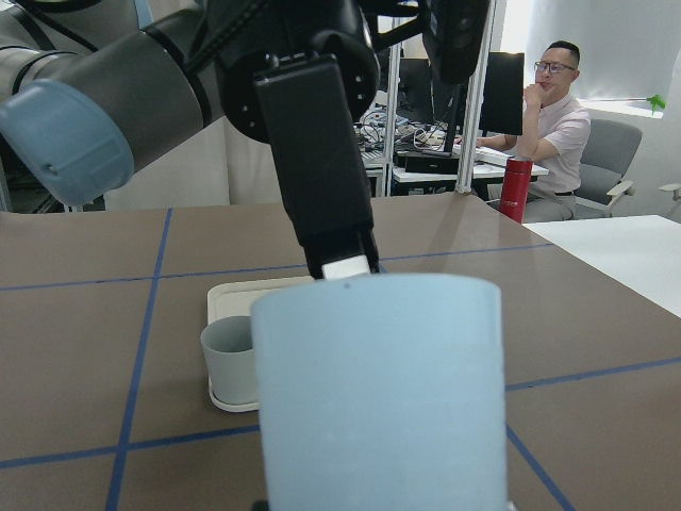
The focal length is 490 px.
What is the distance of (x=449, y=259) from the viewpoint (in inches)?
37.96

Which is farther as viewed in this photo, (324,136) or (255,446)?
(255,446)

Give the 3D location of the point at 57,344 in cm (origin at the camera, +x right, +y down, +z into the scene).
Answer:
(-38.6, 12.3, 66.8)

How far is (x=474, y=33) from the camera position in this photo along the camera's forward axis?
24.3 centimetres

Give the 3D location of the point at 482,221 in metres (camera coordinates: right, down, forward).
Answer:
(0.336, -0.076, 1.176)

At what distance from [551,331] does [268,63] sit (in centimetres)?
64.8

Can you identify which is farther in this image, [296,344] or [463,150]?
[463,150]

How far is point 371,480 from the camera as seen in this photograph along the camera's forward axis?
11.5 centimetres

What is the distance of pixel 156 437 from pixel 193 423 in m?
0.038

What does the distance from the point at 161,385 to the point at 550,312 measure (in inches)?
22.93

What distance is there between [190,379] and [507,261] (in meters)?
0.633

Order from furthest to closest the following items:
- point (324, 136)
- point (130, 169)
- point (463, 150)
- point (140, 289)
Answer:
point (463, 150)
point (140, 289)
point (130, 169)
point (324, 136)

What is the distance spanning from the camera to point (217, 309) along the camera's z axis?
2.504 feet

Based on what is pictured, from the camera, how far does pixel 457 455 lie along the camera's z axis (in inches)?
4.67

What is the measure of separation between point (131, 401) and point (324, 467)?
1.706 ft

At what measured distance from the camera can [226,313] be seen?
29.71 inches

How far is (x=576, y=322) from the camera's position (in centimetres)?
75.2

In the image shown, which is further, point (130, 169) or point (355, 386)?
point (130, 169)

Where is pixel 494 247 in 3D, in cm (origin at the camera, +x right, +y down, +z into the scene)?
(31.8, -1.3, 102.7)

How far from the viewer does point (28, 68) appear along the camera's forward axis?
364 millimetres

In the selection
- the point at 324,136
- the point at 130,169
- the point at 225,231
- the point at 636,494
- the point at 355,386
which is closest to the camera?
the point at 355,386

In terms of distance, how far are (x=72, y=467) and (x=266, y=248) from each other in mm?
577

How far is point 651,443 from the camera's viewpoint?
52.1 cm
